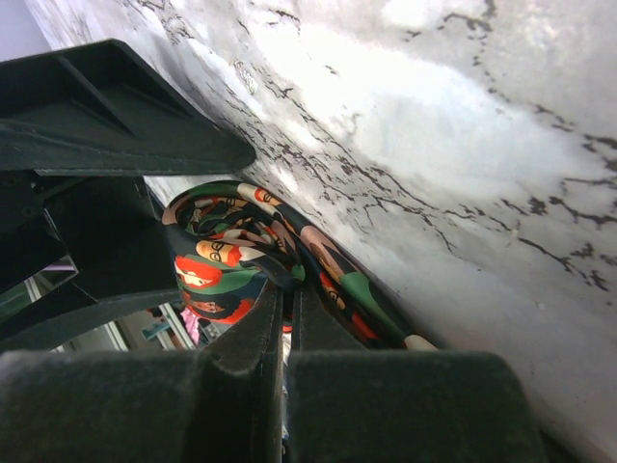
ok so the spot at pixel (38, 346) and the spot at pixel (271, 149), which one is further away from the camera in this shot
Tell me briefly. The spot at pixel (38, 346) is the farther one.
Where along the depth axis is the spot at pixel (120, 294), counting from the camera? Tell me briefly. 6.9 inches, roughly.
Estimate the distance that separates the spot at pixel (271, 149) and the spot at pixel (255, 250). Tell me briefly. Close to 1.3 inches.
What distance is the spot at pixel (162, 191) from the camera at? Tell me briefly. The camera is 15.1 inches from the spot at pixel (162, 191).
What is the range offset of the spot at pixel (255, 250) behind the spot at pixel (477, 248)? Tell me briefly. The spot at pixel (255, 250) sits 2.2 inches further back.
